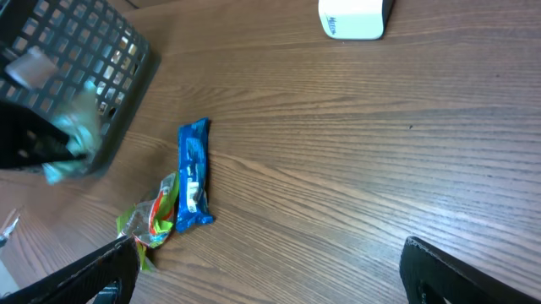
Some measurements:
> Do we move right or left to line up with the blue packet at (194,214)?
Left
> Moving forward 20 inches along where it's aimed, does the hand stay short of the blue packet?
Nope
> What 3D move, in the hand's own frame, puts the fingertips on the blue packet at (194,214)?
Left 4.3 inches / down 7.2 inches / forward 10.1 inches
